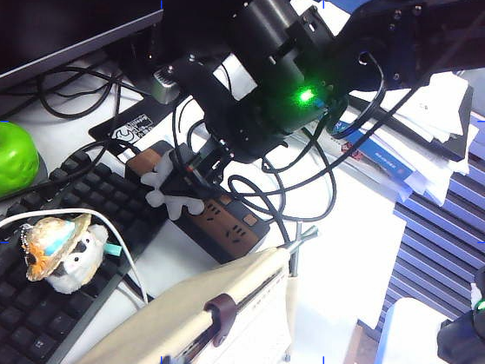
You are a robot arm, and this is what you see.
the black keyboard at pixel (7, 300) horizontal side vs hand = left
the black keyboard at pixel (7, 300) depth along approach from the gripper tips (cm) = 20
